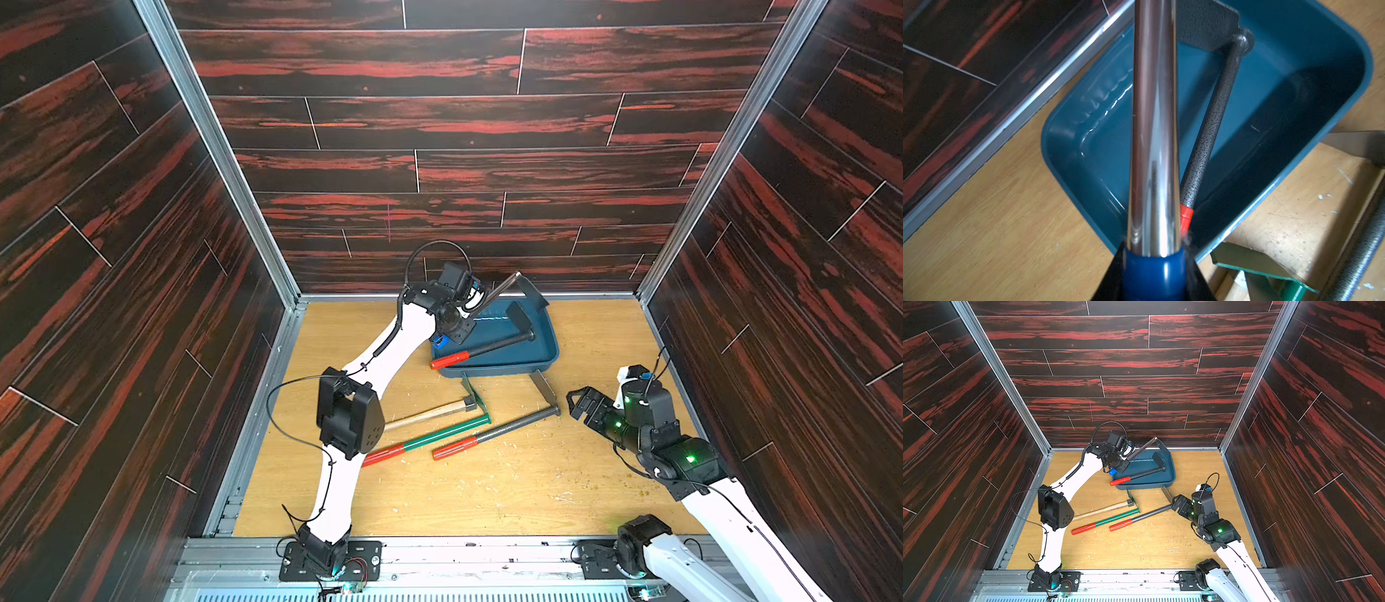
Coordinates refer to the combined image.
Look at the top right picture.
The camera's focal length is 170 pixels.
**Question:** Looking at this photo, what's the depth of the dark teal storage box seen at (1294, 77)? Report lengths in cm. Reply in plain English.
**Answer:** 24.7 centimetres or so.

**Question:** i need the depth for pixel (1224, 57)
Report lengths in cm. Reply in plain English.
**Answer:** Roughly 26.2 centimetres from the viewpoint.

**Question:** More than 20 centimetres between the camera and pixel (1030, 58)? (Y/N)
**Answer:** Y

**Question:** Is the distance from the camera to pixel (1315, 160) smaller than the distance from the camera to pixel (1158, 9)? (Y/N)
**Answer:** N

**Question:** Depth to pixel (969, 197), please. Report lengths in cm. Reply in plain English.
**Answer:** The depth is 31.8 centimetres.

**Question:** If you stretched a string from the dark teal storage box seen at (1294, 77) straight to pixel (966, 98), how long would it be? Report lengths in cm. Reply in plain English.
**Answer:** Looks like 49.4 centimetres.

**Question:** Let me know whether pixel (1032, 223) is farther from the camera than 13 centimetres. (Y/N)
**Answer:** Y

**Question:** Guess how far pixel (966, 98) is from the lens. Report lengths in cm. Reply in plain English.
**Answer:** Estimated at 25.9 centimetres.

